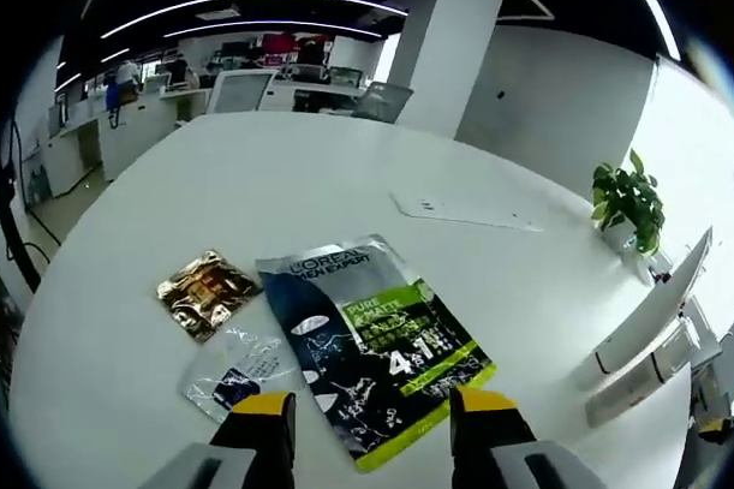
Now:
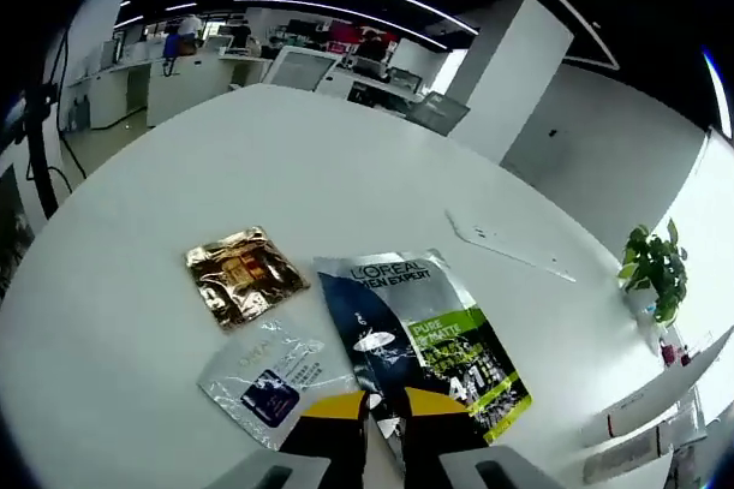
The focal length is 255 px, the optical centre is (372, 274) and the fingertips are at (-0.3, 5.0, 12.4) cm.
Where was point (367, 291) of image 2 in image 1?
[304, 282]
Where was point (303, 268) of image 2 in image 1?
[255, 275]
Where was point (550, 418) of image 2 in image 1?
[530, 376]
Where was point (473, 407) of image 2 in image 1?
[420, 380]
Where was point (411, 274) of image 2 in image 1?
[349, 260]
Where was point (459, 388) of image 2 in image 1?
[401, 361]
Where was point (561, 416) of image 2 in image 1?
[543, 370]
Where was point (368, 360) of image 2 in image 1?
[307, 344]
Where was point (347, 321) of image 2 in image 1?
[287, 311]
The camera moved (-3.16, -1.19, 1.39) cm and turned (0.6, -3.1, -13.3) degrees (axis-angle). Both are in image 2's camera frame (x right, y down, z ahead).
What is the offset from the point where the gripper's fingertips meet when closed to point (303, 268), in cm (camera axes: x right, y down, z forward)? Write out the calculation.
In image 1: (255, 275)
Lens distortion: too large to triangulate
Depth by eye ≈ 16.3 cm
Right of the camera ≈ -4.6 cm
Down from the camera ≈ -0.4 cm
From the fingertips = (right, down, depth) - fingertips = (-4.6, -0.4, 16.3) - (-0.3, 5.0, 12.4) = (-4.3, -5.4, 3.9) cm
Is that point where the fingertips would close? no
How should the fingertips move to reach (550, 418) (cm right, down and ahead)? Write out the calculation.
In image 1: (530, 376)
Lens distortion: too large to triangulate
Depth by eye ≈ 14.4 cm
Right of the camera ≈ 14.6 cm
Down from the camera ≈ 11.8 cm
From the fingertips = (right, down, depth) - fingertips = (14.6, 11.8, 14.4) - (-0.3, 5.0, 12.4) = (14.9, 6.8, 2.0) cm
Is that point where the fingertips would close? no
